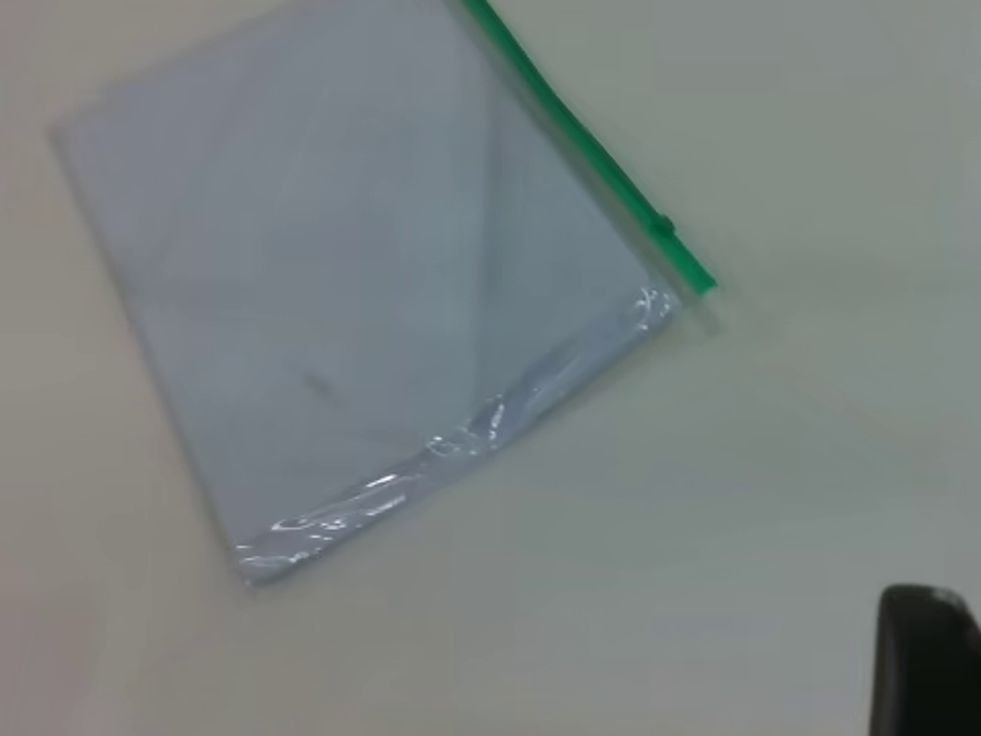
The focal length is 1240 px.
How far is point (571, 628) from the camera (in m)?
0.499
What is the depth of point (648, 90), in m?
0.633
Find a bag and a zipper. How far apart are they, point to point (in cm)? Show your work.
Bag: at (370, 242), depth ≈ 60.8 cm
Zipper: at (554, 105), depth ≈ 63.0 cm
Gap across the image ≈ 11.3 cm
Depth gap = 63.0 − 60.8 = 2.2 cm
Distance = √(gap across the image² + depth gap²) = √(11.3² + 2.2²) = 11.5 cm
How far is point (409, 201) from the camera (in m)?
0.618
